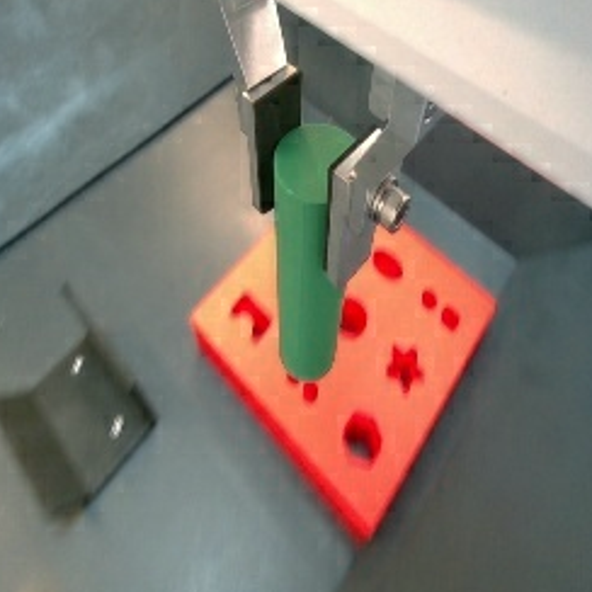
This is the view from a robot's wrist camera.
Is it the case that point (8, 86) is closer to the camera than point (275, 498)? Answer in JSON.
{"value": false}
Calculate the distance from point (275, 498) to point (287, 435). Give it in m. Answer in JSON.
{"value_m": 0.056}
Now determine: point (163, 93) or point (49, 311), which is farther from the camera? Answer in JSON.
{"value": "point (163, 93)"}
